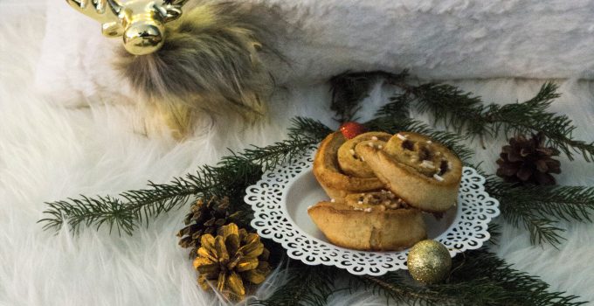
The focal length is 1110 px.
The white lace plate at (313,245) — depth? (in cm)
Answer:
Maybe 84.7 centimeters.
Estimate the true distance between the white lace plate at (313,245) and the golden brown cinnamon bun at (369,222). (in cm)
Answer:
approx 4.7 centimeters
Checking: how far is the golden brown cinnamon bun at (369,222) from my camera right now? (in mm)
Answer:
That's 839 millimeters.
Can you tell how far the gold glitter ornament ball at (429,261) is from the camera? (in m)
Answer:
0.807 meters from the camera.
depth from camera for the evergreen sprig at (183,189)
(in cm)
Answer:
About 92.8 centimeters from the camera.
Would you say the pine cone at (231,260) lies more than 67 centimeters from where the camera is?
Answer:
Yes
